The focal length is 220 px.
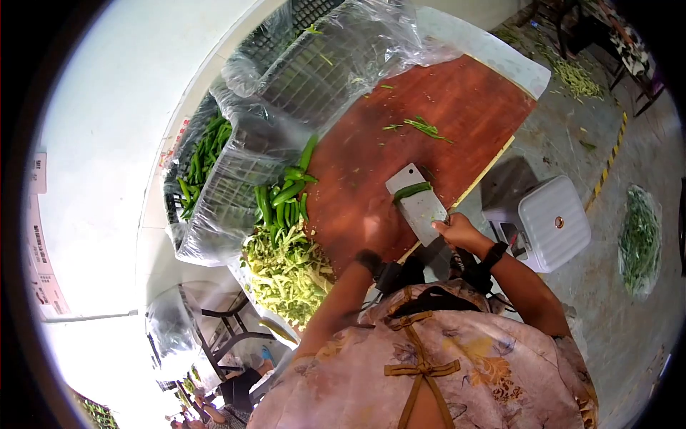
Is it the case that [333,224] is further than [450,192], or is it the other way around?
[333,224]

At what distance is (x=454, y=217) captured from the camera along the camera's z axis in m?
0.438

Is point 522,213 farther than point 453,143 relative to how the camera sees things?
Yes

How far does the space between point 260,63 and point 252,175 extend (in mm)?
400

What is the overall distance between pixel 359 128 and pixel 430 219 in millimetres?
316

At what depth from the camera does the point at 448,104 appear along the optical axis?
0.493 metres

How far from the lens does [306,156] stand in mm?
594

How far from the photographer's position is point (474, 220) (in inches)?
44.59

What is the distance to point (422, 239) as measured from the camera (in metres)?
0.489

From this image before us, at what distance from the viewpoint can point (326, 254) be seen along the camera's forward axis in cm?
59.4

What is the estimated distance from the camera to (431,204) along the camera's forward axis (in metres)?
0.481

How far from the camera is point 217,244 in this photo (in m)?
0.576

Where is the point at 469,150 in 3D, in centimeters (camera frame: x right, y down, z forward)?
(26.6, -19.1, 47.9)

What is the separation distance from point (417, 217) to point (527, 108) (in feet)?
1.431

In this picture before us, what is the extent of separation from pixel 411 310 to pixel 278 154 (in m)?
0.498

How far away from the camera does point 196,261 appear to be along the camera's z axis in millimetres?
501

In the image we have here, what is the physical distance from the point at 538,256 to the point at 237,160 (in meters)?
0.974

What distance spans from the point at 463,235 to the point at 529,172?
1.121 metres

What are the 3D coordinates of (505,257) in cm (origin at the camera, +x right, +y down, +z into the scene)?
(26.3, 5.6, 33.9)

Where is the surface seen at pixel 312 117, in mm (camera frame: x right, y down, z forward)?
(-134, -292, 524)
